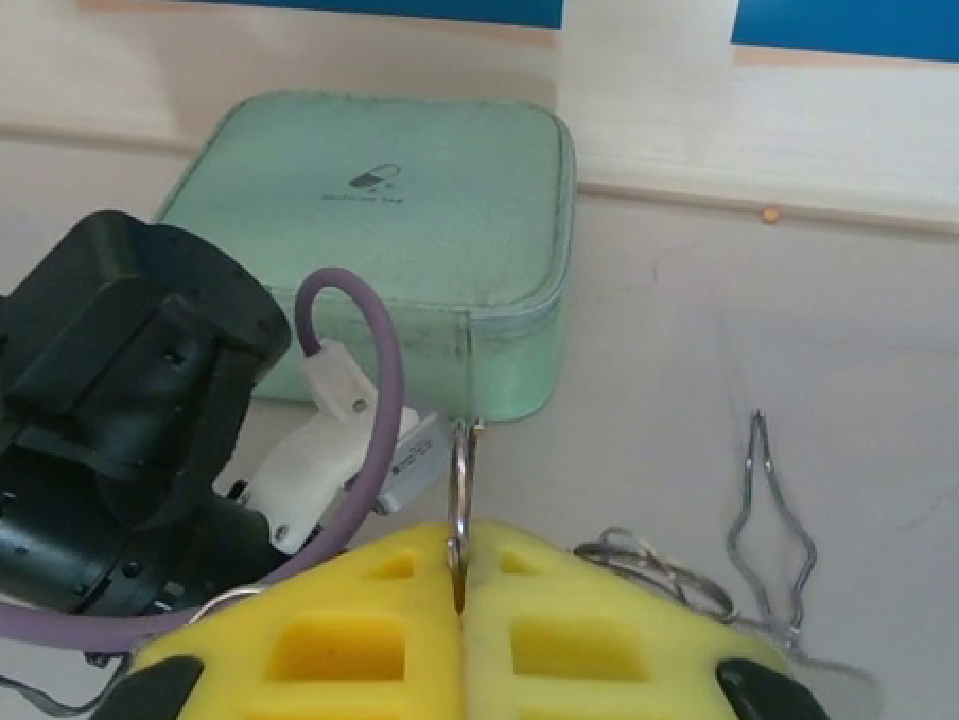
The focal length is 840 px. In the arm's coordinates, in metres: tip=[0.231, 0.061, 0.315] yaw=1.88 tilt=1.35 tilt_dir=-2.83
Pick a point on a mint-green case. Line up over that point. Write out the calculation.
Mint-green case: at (389, 236)
Spot straight below the gripper: below the image
Gap right in the image ~ -0.042 m
Gap up in the image ~ 0.343 m
Image right, in the arm's axes = (cos(yaw), sin(yaw)) = (cos(1.88), sin(1.88)) = (-0.304, 0.953)
Image up, in the arm's axes = (-sin(yaw), cos(yaw)) = (-0.953, -0.304)
Move = gap right * image right + gap up * image up = -0.042 * (-0.304, 0.953) + 0.343 * (-0.953, -0.304) = (-0.314, -0.144) m
New position = tip + move = (0.231, 0.061) + (-0.314, -0.144) = (-0.083, -0.083) m
Length of the move = sqrt((-0.314)**2 + (-0.144)**2) = 0.345 m
Lined up to begin with (within 0.02 m)? 0.345 >= 0.02, so no
